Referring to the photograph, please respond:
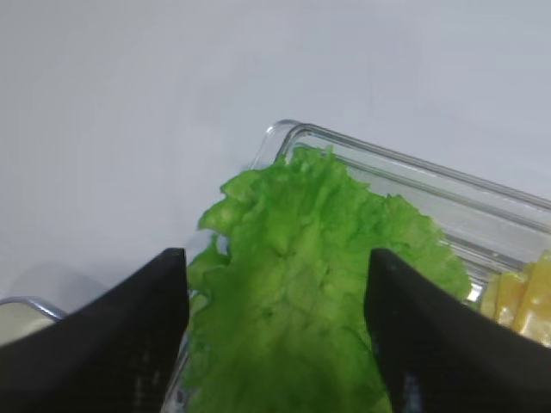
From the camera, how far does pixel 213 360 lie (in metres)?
0.151

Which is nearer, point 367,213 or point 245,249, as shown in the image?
point 245,249

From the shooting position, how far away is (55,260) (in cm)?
27.0

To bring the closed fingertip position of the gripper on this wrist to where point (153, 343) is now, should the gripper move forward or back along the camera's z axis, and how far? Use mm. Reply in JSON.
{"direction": "back", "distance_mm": 28}

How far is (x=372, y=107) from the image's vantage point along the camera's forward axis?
251mm

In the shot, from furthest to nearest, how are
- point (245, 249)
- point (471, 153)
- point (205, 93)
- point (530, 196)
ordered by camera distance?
1. point (205, 93)
2. point (471, 153)
3. point (530, 196)
4. point (245, 249)

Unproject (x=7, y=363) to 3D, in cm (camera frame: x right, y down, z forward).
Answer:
(-3.9, 2.4, 6.0)

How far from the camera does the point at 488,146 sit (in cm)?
22.9

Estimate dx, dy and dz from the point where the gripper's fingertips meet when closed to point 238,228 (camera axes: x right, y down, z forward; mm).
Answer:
(-13, -13, 27)

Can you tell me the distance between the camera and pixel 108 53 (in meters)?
0.313

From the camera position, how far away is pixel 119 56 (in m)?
0.310

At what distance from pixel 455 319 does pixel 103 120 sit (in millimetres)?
276

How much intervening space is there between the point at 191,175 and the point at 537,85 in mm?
206

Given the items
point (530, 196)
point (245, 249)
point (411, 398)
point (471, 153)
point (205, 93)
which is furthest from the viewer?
point (205, 93)

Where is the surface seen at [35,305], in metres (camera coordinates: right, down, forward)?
(-0.141, 0.065, 0.247)

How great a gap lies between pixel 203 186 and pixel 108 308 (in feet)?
0.596

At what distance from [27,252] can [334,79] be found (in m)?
0.228

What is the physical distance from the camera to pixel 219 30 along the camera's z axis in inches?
11.65

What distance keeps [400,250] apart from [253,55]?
6.62 inches

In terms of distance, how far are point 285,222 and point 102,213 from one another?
0.161 meters

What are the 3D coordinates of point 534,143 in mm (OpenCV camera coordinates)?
(135, -27, 224)

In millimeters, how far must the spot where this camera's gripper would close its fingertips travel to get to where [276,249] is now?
37

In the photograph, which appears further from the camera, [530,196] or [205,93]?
[205,93]

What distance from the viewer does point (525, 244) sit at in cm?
18.3

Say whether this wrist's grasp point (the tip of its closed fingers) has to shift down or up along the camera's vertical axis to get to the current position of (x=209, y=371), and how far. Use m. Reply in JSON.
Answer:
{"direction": "down", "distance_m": 0.039}

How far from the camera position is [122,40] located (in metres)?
0.314
